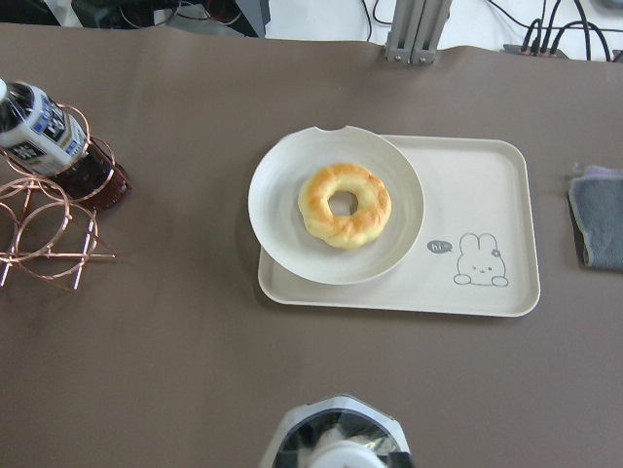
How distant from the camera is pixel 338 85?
1.986 ft

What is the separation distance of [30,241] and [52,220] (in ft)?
0.109

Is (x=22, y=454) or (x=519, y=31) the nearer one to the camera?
(x=22, y=454)

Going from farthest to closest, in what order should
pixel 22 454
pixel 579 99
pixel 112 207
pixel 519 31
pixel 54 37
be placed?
pixel 519 31
pixel 54 37
pixel 579 99
pixel 112 207
pixel 22 454

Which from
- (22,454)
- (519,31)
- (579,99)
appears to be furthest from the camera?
(519,31)

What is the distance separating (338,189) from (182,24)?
0.471m

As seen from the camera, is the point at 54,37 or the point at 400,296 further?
the point at 54,37

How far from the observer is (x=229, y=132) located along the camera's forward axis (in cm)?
58.4

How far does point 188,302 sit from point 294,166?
200mm

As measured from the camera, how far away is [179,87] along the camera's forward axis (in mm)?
612

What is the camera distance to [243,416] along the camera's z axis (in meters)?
0.460

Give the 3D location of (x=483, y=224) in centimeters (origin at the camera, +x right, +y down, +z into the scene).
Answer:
(19.9, -1.4, 52.6)

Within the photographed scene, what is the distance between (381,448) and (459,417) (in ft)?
1.099

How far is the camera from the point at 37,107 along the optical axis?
0.391 metres

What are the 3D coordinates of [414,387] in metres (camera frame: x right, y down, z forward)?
(0.105, 0.155, 0.466)

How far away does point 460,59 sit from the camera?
0.615 meters

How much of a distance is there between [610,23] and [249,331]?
788 mm

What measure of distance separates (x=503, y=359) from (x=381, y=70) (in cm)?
39.3

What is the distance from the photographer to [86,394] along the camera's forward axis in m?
0.472

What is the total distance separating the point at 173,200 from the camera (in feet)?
1.807

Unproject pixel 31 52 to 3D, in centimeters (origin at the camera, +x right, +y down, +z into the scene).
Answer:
(-40.0, -26.3, 64.3)

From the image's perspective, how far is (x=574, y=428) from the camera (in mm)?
447

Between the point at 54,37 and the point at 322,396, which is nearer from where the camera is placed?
the point at 322,396
